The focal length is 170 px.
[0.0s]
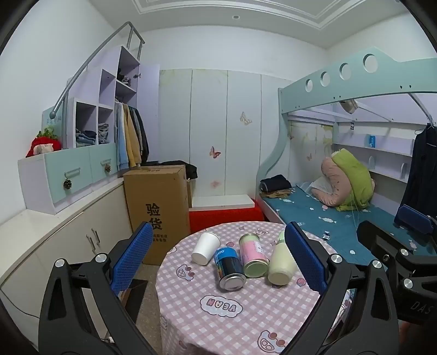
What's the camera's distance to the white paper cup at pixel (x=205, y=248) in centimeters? 44.4
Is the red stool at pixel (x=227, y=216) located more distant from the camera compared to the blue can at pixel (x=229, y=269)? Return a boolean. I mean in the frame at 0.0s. true
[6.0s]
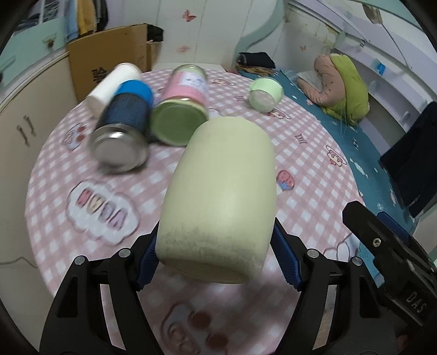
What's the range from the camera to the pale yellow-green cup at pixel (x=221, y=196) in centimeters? 8.3
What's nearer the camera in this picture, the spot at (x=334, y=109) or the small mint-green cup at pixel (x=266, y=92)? small mint-green cup at pixel (x=266, y=92)
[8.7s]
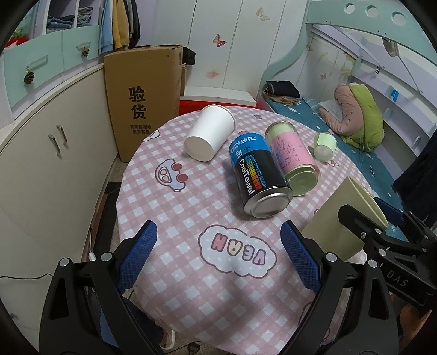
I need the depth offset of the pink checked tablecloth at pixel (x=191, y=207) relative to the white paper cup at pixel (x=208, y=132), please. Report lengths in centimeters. -3.5
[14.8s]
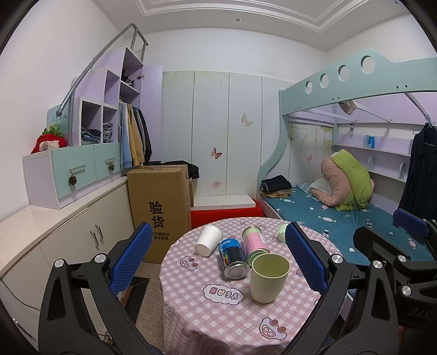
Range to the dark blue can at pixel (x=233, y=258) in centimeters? 36.9
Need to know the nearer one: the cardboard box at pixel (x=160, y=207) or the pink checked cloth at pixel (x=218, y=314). pink checked cloth
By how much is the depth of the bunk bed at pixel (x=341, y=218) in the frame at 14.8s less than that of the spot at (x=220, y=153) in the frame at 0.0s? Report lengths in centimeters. 70.4
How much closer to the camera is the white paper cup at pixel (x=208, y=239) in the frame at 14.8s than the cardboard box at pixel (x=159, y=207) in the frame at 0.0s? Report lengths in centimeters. 67.4
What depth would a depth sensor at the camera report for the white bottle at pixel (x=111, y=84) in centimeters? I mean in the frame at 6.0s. 18.7
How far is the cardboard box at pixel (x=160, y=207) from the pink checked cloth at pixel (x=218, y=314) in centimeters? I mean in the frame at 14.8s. 101.6
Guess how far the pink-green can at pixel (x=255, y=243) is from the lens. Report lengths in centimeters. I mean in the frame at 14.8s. 42.5
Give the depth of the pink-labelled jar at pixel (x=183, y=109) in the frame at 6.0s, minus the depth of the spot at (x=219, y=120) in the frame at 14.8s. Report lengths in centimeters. -162.8
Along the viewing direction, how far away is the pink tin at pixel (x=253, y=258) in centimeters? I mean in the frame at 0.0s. 37.5
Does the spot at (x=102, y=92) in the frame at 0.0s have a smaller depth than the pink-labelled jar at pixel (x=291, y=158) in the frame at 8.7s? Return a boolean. false
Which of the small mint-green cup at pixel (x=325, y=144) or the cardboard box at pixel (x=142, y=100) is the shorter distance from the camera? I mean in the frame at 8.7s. small mint-green cup
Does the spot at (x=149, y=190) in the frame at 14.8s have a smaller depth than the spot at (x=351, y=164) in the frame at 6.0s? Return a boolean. false
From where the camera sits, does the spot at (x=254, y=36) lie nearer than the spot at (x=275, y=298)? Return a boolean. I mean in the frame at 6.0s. false
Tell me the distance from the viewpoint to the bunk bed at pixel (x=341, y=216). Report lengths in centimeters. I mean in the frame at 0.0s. 117.7
